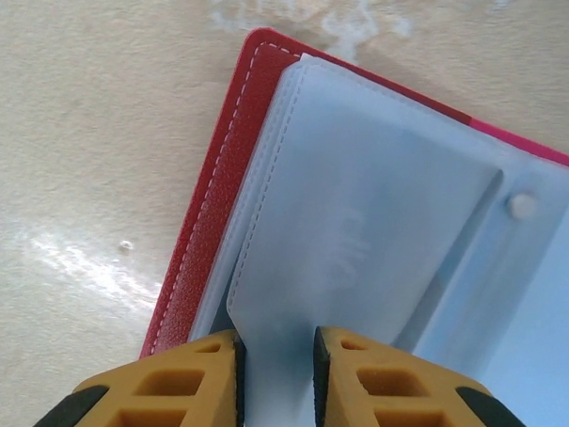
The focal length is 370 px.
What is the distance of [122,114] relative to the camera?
9.4 centimetres

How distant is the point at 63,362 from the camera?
0.109 m

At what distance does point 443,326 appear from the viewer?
95 millimetres

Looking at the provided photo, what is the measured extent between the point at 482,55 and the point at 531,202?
1.51 inches

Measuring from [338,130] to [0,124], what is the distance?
0.086 meters

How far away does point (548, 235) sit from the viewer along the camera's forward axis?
9.2cm

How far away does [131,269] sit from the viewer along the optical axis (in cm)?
10.3

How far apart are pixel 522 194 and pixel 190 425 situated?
3.41 inches

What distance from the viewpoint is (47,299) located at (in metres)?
0.104

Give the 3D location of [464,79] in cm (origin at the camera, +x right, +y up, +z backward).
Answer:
(4.5, 3.4, -9.3)

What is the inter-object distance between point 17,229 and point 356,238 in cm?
9.1

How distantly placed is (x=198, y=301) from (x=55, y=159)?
5.3cm

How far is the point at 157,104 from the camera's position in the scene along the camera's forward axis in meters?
0.093

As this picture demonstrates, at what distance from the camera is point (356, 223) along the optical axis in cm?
8.5

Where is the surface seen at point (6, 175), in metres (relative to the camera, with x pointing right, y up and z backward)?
(-0.074, 0.010, -0.096)

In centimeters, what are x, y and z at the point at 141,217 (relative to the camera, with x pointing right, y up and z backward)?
(-3.9, -0.1, -9.9)

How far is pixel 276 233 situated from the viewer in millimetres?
83

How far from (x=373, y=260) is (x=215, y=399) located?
0.151 ft
